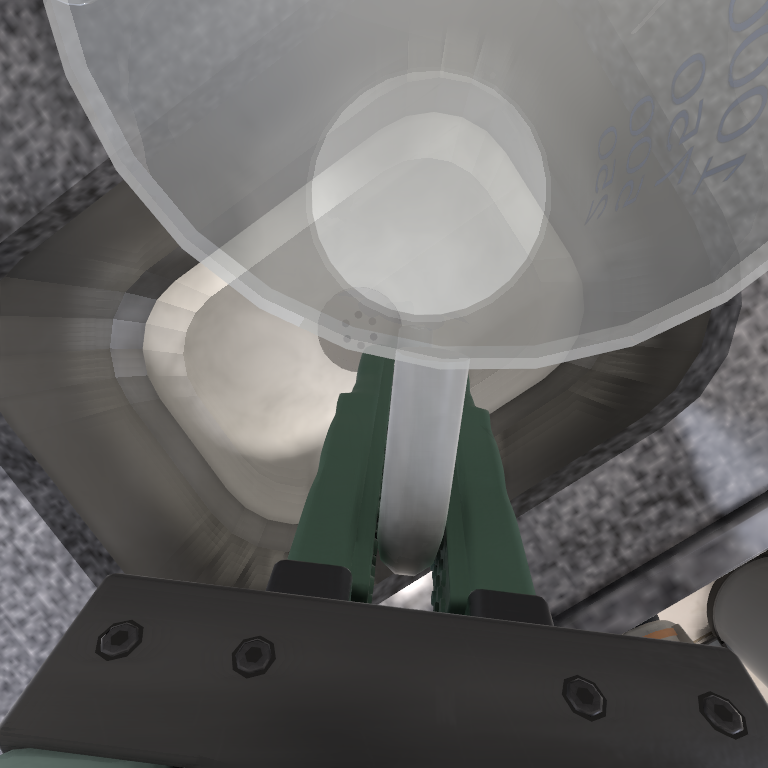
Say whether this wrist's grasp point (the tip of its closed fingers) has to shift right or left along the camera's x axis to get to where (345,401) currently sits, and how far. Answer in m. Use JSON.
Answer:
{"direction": "left", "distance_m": 0.020}

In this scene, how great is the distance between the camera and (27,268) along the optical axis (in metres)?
0.28

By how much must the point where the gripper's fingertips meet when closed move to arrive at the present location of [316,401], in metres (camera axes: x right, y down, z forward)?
(-0.068, 0.020, 0.245)

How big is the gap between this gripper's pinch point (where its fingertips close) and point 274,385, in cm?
26.6

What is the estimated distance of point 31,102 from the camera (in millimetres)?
231

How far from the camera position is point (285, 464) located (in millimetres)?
421

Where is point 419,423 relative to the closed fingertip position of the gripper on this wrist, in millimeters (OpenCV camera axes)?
(-4, 11, -94)

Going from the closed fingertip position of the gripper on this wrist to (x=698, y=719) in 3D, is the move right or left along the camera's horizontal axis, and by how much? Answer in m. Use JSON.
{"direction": "right", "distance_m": 0.024}

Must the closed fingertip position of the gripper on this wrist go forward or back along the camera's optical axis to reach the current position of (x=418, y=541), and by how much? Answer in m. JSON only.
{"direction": "back", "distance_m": 0.088}

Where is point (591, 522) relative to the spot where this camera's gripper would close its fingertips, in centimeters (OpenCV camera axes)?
(9.8, 7.7, 8.1)

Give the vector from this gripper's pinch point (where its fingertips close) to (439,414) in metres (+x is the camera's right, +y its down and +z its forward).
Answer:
(-0.001, 0.010, -0.094)

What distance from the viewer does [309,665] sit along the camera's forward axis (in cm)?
5.3

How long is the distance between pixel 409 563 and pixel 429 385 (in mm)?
33

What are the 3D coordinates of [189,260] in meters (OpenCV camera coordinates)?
(-0.158, -0.101, 0.388)

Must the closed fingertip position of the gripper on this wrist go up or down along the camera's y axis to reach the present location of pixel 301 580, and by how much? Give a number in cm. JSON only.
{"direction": "down", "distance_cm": 3.4}

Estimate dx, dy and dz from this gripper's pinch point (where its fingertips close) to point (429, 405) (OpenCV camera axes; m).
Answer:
(-0.003, 0.008, -0.094)

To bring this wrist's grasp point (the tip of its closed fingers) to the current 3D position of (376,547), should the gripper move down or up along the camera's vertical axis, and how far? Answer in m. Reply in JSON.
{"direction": "down", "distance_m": 0.034}

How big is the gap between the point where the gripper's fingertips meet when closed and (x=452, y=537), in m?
0.09
